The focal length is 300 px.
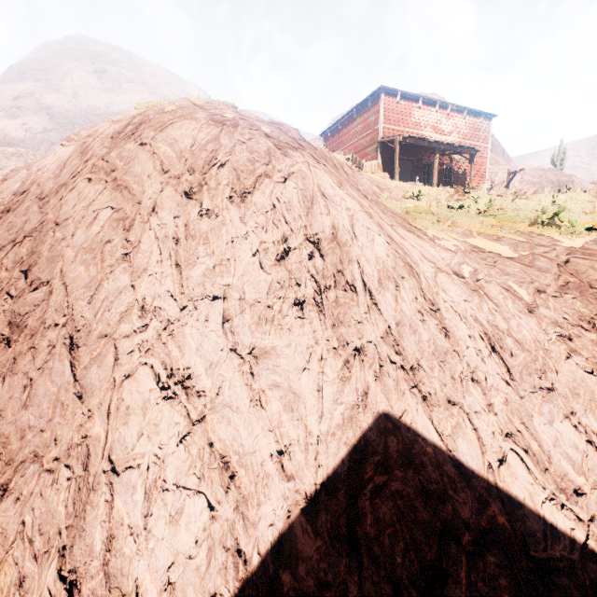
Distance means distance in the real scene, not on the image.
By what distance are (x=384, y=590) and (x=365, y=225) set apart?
13.8ft

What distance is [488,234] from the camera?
6.10m

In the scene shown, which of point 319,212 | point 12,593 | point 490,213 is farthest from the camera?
point 490,213

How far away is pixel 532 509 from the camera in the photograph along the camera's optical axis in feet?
10.5

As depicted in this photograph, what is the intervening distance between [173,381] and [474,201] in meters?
7.59

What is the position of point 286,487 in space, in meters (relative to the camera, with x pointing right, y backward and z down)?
(-0.12, -3.12, 1.98)

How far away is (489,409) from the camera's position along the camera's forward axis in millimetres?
3621

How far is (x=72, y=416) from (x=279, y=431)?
227cm

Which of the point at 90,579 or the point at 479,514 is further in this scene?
the point at 479,514

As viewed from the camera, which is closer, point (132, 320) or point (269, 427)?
point (269, 427)

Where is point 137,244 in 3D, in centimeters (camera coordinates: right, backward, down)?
(-229, -425, -76)

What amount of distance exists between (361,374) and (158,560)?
8.70 ft

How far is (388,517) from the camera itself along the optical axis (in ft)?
9.86

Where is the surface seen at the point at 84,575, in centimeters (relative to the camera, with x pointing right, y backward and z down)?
(-188, -262, 243)

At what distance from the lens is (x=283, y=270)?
13.0 feet

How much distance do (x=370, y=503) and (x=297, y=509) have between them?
0.75m

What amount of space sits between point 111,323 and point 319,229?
2.98 metres

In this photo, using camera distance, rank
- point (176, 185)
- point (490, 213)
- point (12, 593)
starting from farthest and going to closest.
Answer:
point (490, 213)
point (176, 185)
point (12, 593)

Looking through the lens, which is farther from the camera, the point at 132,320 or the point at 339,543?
the point at 132,320

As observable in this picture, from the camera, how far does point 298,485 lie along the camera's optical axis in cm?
313

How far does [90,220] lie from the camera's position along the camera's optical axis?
15.2ft

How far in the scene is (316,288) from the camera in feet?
12.9

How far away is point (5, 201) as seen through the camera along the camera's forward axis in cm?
635
